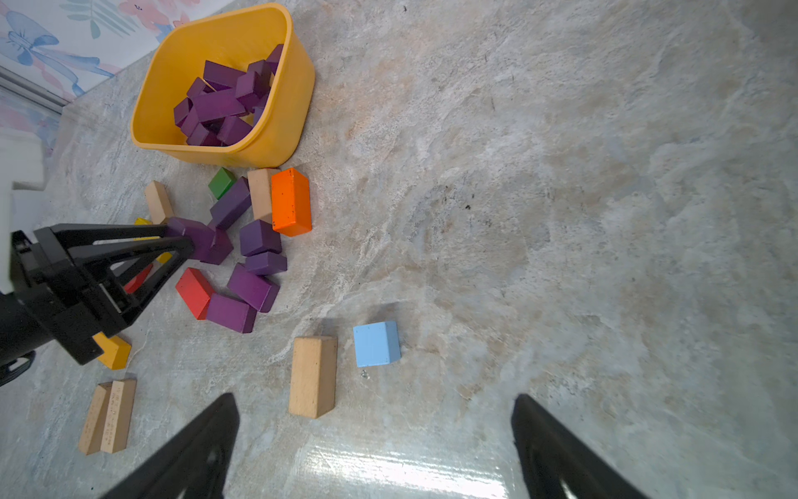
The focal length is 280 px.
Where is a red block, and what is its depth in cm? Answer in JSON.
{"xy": [194, 292], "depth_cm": 35.9}
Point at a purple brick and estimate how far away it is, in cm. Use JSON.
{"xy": [196, 235], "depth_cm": 33.1}
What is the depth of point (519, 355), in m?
0.233
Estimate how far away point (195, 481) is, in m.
0.078
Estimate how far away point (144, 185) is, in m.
0.486
